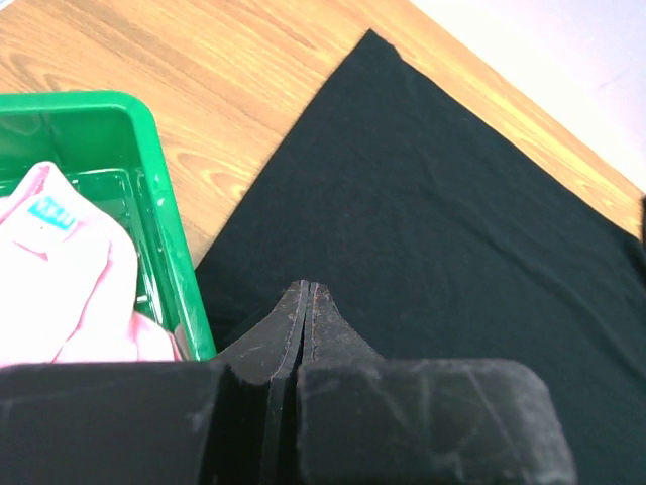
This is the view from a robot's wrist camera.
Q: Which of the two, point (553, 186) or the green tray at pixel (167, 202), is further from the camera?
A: point (553, 186)
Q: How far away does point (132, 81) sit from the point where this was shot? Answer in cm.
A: 27.7
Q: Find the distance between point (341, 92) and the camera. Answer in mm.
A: 349
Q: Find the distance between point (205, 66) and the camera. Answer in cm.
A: 30.3
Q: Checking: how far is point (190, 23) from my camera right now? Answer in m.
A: 0.310
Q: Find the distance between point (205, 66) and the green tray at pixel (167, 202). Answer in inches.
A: 6.2
